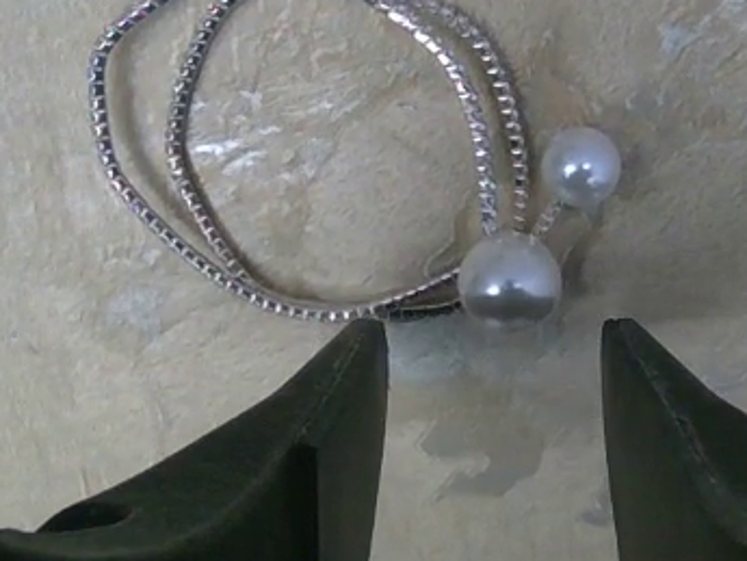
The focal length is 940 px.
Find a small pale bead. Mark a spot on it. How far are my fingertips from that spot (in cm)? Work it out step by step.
Where the fingertips would meet: pixel (492, 339), depth ≈ 15.0 cm
Small pale bead: pixel (507, 269), depth ≈ 13.8 cm
Ahead = object depth - fingertip depth = 13.8 - 15.0 = -1.2 cm
Right of the fingertips ≈ 0.2 cm
Down from the fingertips ≈ -1.1 cm
Straight-line distance = √(ahead² + right² + down²) = √((-1.2)² + 0.2² + (-1.1)²) = 1.6 cm
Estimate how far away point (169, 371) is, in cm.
16.4
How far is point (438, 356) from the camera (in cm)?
16.2
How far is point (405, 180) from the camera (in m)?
0.14
